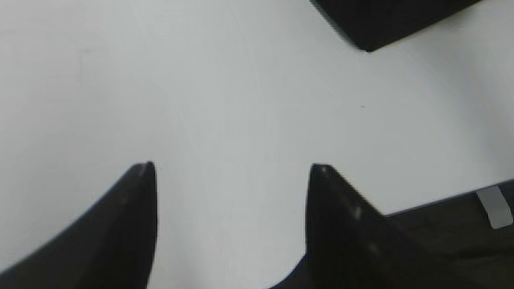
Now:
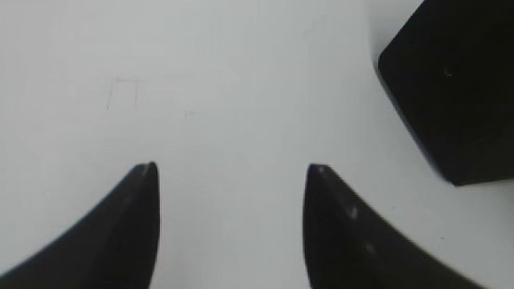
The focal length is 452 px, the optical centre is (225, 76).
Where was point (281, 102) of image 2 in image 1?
[183, 13]
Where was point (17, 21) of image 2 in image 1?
out of view
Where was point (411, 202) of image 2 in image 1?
[331, 81]
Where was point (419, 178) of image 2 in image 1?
[334, 55]
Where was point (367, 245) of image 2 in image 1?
on the gripper
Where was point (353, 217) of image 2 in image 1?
on the gripper
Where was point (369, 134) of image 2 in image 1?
[279, 23]
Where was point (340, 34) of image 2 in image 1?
out of view
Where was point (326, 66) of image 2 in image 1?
out of view
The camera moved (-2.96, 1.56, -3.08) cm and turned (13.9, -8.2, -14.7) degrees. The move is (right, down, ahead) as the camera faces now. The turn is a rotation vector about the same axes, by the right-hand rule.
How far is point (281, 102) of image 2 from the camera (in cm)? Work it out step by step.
Match in image 1: (183, 13)
Lens distortion: small
With the camera's turn undone = (183, 13) rotated by (-13.9, 8.2, 14.7) degrees = (251, 122)
Parallax in x = 251 − 281 = -30 px
Pixels from centre = 251 − 225 = 26 px
Depth = (focal length × move right − pixels from centre × move ahead) / parallax = (452 × (-2.96) − 26 × (-3.08)) / (-30) = (-1337.92 − (-80.08)) / (-30) = -1257.84 / (-30) = 41.9 cm
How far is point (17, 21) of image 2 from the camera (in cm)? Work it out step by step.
Match in image 1: out of view, so can't triangulate
Estimated depth ≈ 44.2 cm
